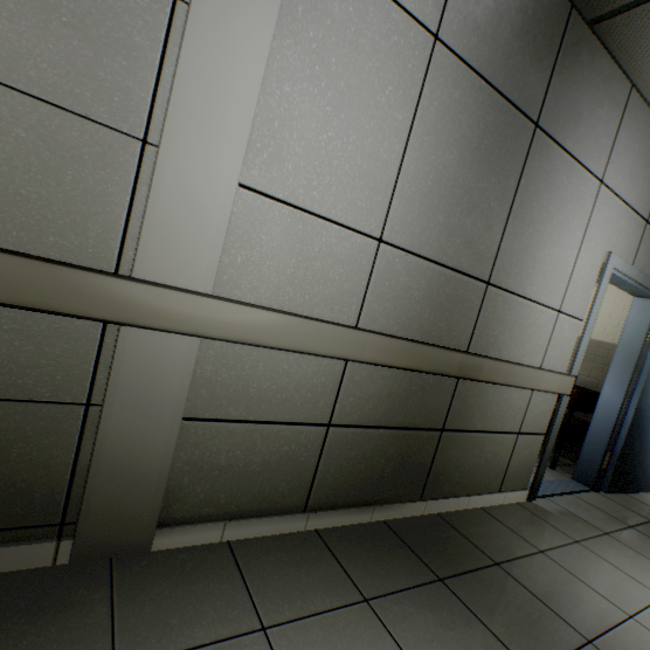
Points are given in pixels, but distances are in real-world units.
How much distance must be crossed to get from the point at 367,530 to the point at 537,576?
1.02 m

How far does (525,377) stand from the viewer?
2.75 meters

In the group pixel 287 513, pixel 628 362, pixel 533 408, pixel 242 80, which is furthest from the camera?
pixel 628 362

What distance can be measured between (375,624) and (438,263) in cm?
177

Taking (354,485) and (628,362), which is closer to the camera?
(354,485)

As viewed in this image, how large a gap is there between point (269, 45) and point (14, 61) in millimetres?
826

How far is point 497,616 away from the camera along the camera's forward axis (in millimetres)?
1774

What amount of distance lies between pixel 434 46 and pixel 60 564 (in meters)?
2.79

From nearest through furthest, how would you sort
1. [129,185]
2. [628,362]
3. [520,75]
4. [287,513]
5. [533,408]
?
[129,185]
[287,513]
[520,75]
[533,408]
[628,362]

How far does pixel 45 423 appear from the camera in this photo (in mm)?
1338

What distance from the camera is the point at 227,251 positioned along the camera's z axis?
154 centimetres

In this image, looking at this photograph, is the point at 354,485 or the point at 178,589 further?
the point at 354,485

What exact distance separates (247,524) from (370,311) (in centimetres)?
123

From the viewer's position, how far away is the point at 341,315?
6.19 feet

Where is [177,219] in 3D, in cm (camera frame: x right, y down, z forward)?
(-55, -39, 139)

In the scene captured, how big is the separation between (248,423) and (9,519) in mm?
910

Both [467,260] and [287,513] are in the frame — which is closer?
[287,513]

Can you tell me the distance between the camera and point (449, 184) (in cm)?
206

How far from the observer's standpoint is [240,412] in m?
1.72

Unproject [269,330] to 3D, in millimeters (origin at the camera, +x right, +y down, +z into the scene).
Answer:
(-245, 23, 1650)

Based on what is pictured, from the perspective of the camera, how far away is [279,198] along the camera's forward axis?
5.27ft

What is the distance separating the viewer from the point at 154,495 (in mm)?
1567

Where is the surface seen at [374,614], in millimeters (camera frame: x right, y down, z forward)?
(214, 1245, 1598)
